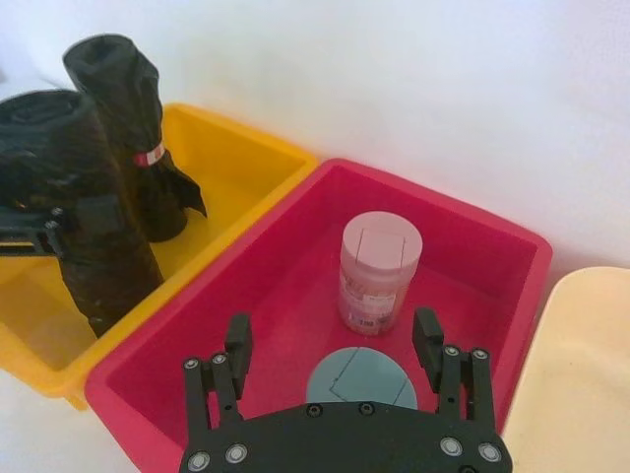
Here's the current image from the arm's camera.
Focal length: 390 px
Operator: I'm about to grab the jar. How wide is it? In centimetres, please. Digits only.
Robot: 4.5
Operator: Quick one: depth of the jar? In centimetres, please. Digits only.
Robot: 23.7
Operator: If I'm looking through this camera, how far away is the red plastic tub? In centimetres, please. Digits only.
Robot: 29.3
